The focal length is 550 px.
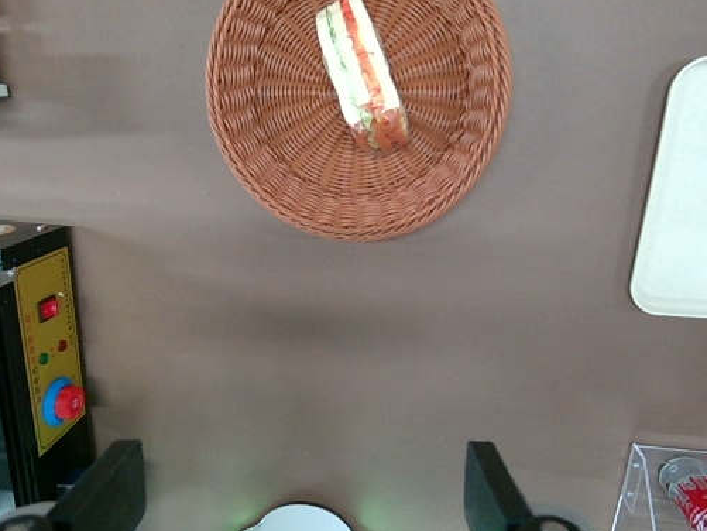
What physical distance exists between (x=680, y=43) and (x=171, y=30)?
51.2 cm

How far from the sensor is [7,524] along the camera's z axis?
0.104 meters

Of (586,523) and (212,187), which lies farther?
(586,523)

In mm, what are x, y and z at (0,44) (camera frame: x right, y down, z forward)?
(-393, -246, 606)

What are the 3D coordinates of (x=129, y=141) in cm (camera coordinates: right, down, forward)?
(-25.5, -14.0, 62.1)

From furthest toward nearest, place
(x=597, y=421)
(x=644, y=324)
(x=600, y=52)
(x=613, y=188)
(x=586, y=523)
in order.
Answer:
(x=586, y=523) > (x=597, y=421) > (x=644, y=324) > (x=613, y=188) > (x=600, y=52)

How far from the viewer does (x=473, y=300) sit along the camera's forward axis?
628 mm

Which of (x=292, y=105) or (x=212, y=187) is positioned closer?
(x=292, y=105)

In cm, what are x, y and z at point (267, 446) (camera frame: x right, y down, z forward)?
(-11.4, 24.0, 71.9)

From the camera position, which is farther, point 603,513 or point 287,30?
point 603,513

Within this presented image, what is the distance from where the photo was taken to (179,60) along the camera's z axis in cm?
58.9

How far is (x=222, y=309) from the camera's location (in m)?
0.668

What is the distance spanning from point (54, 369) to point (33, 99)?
0.313m

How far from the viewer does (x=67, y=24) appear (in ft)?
1.942

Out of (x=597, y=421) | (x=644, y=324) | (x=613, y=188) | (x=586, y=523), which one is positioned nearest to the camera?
(x=613, y=188)

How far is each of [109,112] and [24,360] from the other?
29.0 centimetres

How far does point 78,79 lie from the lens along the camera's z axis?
608mm

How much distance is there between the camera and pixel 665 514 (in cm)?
67.0

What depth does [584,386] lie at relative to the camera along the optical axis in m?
0.642

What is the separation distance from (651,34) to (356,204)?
0.330 meters

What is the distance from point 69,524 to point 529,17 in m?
0.569

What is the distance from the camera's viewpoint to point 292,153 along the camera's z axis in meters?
0.593

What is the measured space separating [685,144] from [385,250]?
324 millimetres
